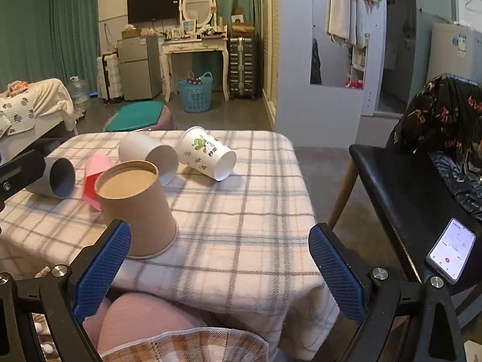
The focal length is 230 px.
Q: Before the grasp: does the white cup seen at (x=200, y=151) fit within a 2.9 centimetres grip aperture? Reply YES or NO.
A: NO
Q: Which is more close to camera, the white cup seen at (x=200, y=151) or the brown paper cup seen at (x=129, y=191)? Use a full sentence.
A: Checking the white cup seen at (x=200, y=151) against the brown paper cup seen at (x=129, y=191), the one with less depth is the brown paper cup.
Q: What's the real length of the white cup seen at (x=200, y=151), longest dimension? In centimeters, please. A rough figure will do. Use a full sentence.
A: Along its longest axis, the white cup seen at (x=200, y=151) measures 10 centimetres.
